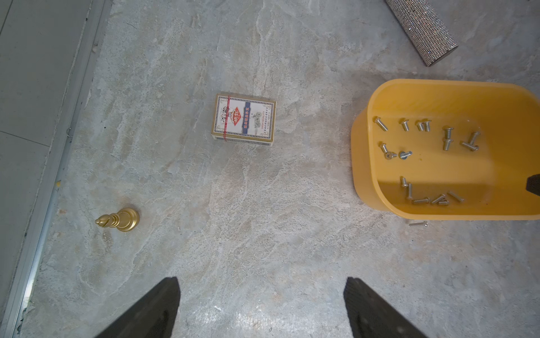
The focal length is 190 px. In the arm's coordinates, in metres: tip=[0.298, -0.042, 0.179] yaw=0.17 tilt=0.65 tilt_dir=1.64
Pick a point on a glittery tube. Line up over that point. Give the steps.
Glittery tube: at (430, 37)
Spot straight below the gripper: (253, 239)
Gap right in the image ≈ 0.266 m
Gap up in the image ≈ 0.279 m
Image right, in the arm's axes = (cos(yaw), sin(yaw)) = (cos(0.17), sin(0.17)) = (0.986, 0.169)
Image up, in the arm's axes = (-sin(yaw), cos(yaw)) = (-0.169, 0.986)
Move = gap right × image right + gap up × image up = 0.266 × (0.986, 0.169) + 0.279 × (-0.169, 0.986) = (0.215, 0.320) m
Target = tip + move = (0.298, -0.042) + (0.215, 0.320) = (0.513, 0.278) m
Distance to move = √(0.215² + 0.320²) = 0.386 m
Lined up already (within 0.02 m)? 0.386 ≥ 0.02, so no
